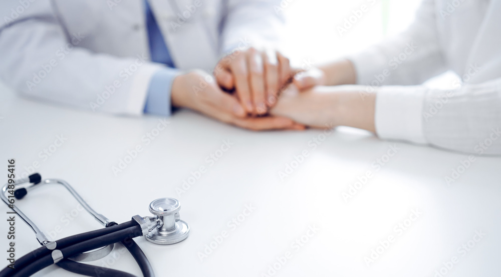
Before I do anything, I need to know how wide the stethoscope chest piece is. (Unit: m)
0.040 m
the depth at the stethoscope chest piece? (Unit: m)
0.457 m
